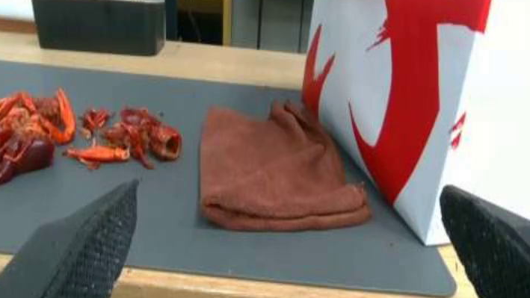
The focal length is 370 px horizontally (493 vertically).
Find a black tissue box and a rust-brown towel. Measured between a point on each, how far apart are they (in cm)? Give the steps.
Black tissue box: pixel (98, 19), depth ≈ 71.4 cm
Rust-brown towel: pixel (275, 169), depth ≈ 34.0 cm
Offset in the image plane ≈ 40.5 cm
Depth offset = 71.4 − 34.0 = 37.4 cm
Total distance = √(offset in the image plane² + depth offset²) = √(40.5² + 37.4²) = 55.1 cm
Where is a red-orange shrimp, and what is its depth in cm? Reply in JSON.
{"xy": [1, 131], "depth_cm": 34.9}
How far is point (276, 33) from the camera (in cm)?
291.6
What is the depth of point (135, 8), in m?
0.71
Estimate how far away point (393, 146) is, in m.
0.33
